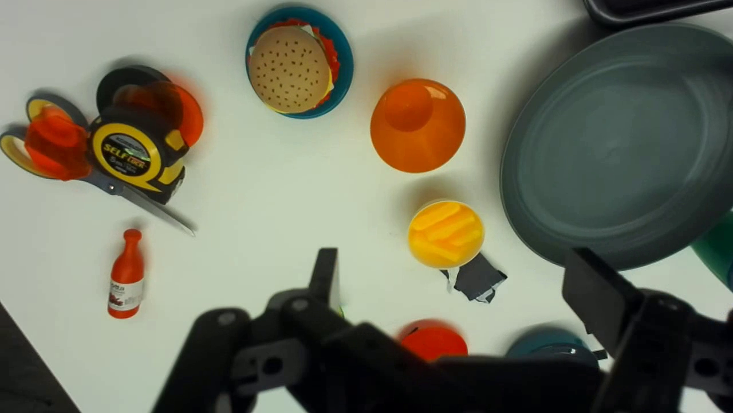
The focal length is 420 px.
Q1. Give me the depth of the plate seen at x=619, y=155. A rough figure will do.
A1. roughly 44cm

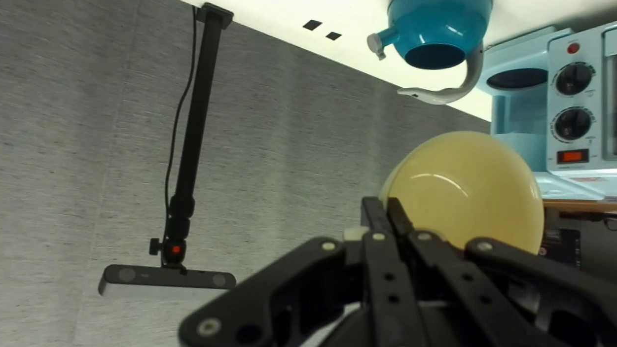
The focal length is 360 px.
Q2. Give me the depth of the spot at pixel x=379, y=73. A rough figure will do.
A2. roughly 68cm

